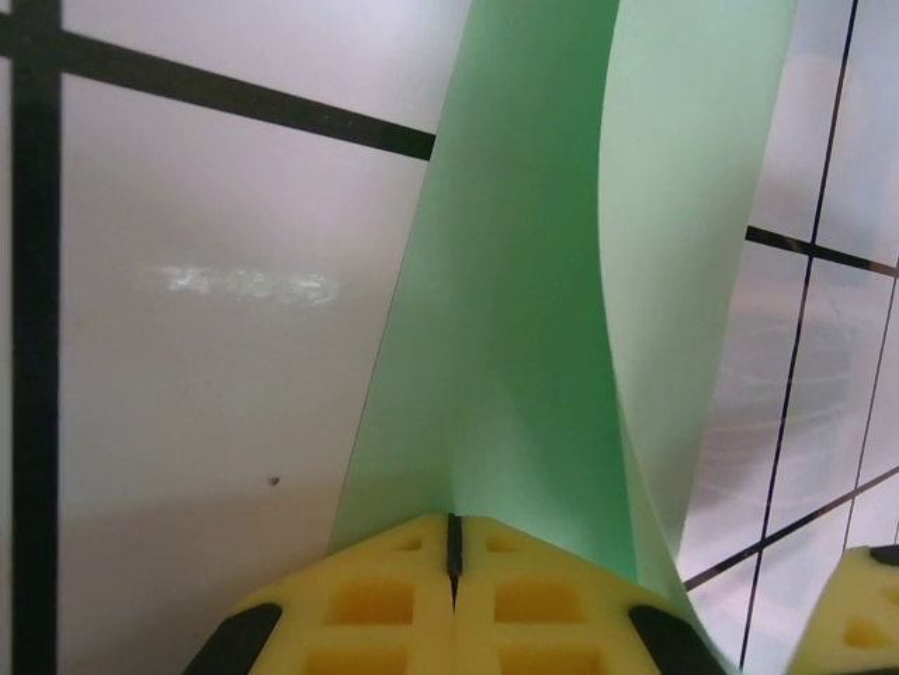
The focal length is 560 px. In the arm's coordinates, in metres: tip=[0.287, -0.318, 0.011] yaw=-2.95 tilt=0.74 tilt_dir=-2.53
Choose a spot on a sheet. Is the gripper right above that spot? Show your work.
Sheet: pixel (492, 310)
Spot straight below the gripper: (444, 536)
Gap right in the picture ≈ 0.009 m
Gap up in the picture ≈ 0.039 m
Picture right, in the arm's axes = (cos(yaw), sin(yaw)) = (cos(-2.95), sin(-2.95)) = (-0.982, -0.190)
Picture up, in the arm's axes = (-sin(yaw), cos(yaw)) = (0.190, -0.982)
Move = gap right × picture right + gap up × picture up = 0.009 × (-0.982, -0.190) + 0.039 × (0.190, -0.982) = (-0.001, -0.040) m
Goal = tip + move = (0.287, -0.318) + (-0.001, -0.040) = (0.286, -0.358) m
Distance to move = √((-0.001)² + (-0.040)²) = 0.040 m
Lined up (within 0.02 m)? 0.040 ≥ 0.02, so no
